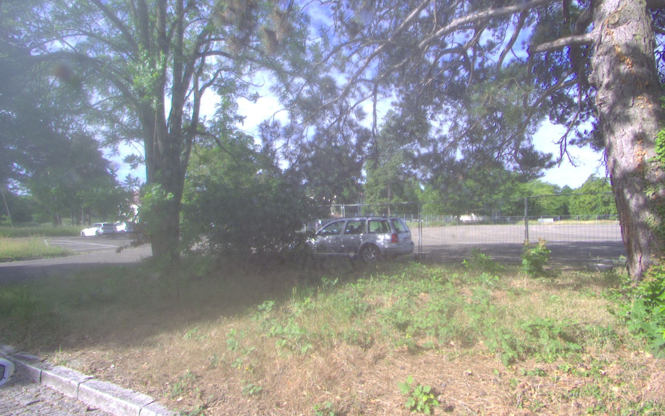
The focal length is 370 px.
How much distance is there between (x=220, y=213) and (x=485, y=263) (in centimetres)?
557

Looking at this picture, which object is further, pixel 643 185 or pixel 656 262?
pixel 643 185

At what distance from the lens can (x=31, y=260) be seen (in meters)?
14.9

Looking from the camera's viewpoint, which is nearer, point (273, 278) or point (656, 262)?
point (656, 262)

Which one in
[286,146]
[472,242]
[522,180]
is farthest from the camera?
[472,242]

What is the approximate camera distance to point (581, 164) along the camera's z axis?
961 centimetres

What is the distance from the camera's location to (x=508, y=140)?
1048 centimetres

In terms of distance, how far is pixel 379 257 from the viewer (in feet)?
35.1

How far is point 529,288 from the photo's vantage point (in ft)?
20.6

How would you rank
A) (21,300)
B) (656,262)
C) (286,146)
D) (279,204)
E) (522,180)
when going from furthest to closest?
(522,180), (279,204), (286,146), (21,300), (656,262)

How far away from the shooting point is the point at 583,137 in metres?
11.0

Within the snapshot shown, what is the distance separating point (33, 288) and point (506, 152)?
491 inches

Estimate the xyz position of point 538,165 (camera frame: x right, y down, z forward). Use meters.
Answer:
(6.36, -1.24, 11.26)

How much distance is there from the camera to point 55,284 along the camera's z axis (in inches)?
301

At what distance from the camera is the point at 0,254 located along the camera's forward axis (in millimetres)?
15565

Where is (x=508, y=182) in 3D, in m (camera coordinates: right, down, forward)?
(5.91, -0.81, 12.28)

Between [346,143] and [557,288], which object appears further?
[346,143]

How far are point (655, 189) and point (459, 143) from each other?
7.34 meters

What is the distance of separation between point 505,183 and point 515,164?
738 mm

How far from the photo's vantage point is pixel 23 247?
57.4 ft

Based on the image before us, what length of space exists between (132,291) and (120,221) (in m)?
2.69

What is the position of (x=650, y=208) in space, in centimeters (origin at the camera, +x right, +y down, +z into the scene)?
(388, 1, 441)

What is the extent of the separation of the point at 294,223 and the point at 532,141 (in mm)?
7909
